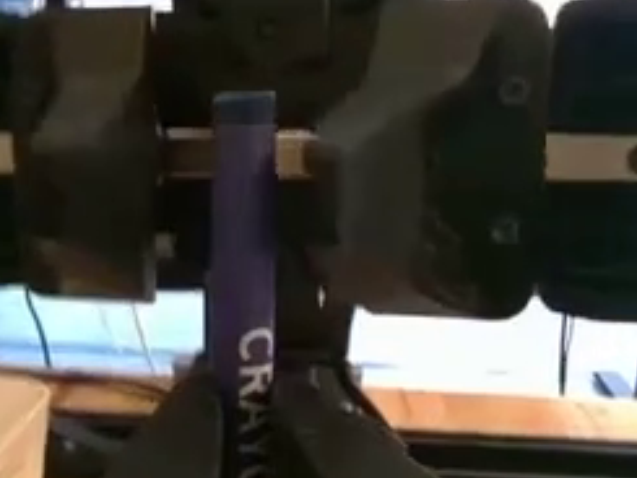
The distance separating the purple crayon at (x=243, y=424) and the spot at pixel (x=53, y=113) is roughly 10 cm.
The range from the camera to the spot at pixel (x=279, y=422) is 9 cm.
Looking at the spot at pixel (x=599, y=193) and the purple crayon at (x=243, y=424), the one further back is the spot at pixel (x=599, y=193).
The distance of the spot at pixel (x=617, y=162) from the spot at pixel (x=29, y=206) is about 12 cm.
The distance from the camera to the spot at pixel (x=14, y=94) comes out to 17 cm.
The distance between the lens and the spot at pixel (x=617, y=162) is 19 cm.
